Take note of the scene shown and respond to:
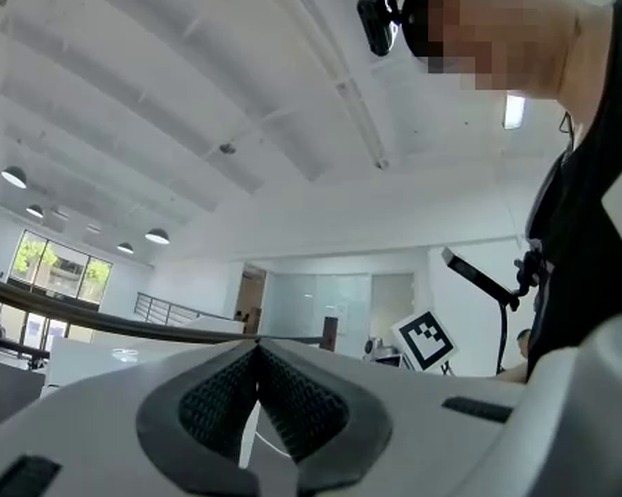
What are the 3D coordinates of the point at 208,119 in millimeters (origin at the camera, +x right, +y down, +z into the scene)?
(-1463, -1962, 2548)

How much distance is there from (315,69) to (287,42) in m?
0.431

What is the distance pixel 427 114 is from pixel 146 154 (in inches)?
182.42

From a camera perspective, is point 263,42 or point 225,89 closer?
point 263,42

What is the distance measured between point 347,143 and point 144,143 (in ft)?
11.506

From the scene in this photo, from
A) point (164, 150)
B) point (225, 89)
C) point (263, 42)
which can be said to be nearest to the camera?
point (263, 42)

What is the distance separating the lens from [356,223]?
3.219m

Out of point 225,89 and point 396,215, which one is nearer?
point 225,89

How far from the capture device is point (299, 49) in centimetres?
165.9

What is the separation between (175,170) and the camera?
3.465 meters

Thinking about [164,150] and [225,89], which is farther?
[164,150]

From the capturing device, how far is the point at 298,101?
2.320 meters

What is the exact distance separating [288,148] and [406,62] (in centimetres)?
191.2

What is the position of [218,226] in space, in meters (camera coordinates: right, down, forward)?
(-2.061, -0.490, 4.344)

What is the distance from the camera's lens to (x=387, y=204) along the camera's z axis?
312.2 centimetres

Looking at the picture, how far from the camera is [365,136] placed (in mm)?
2546

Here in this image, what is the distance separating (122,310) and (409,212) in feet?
23.229

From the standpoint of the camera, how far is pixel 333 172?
142.89 inches

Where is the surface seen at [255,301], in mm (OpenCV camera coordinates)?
(-1284, 1279, 4818)

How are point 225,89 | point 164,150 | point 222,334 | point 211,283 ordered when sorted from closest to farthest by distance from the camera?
point 222,334, point 225,89, point 164,150, point 211,283

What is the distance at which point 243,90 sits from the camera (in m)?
2.130

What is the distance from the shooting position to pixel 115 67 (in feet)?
4.579

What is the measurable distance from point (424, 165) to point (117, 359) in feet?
12.259
